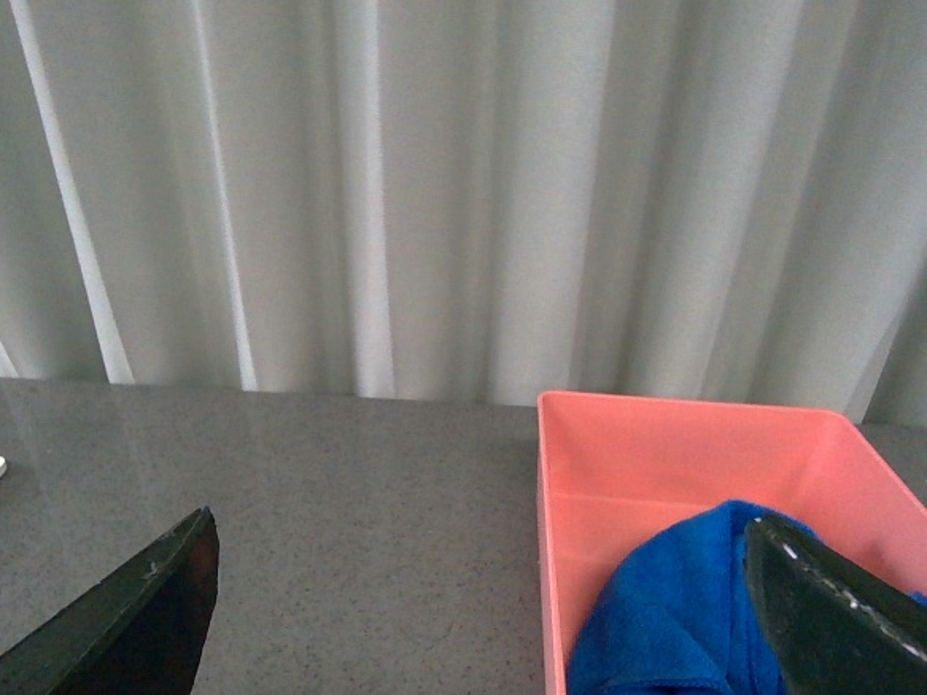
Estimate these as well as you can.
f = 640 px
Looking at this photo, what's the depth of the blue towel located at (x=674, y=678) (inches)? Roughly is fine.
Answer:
13 in.
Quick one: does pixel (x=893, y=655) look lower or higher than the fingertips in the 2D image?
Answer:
Lower.
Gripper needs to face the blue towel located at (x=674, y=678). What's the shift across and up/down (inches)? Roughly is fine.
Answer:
5 in to the right; 9 in down.
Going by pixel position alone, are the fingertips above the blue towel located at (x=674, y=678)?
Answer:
Yes.
